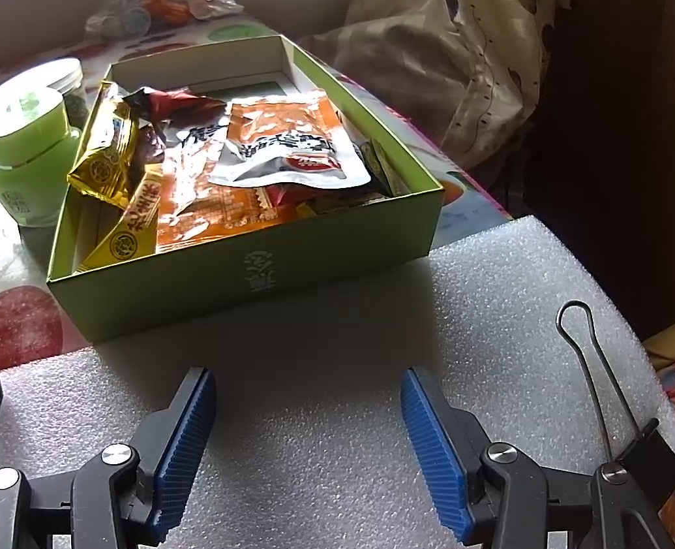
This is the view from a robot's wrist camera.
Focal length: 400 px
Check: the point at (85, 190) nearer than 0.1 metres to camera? No.
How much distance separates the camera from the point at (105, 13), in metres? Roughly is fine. 0.42 metres.
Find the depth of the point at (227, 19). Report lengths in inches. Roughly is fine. 19 inches.
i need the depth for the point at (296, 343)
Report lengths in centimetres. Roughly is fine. 14 centimetres.
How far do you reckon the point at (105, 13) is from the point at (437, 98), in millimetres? 518 millimetres.
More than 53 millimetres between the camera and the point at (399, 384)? Yes.
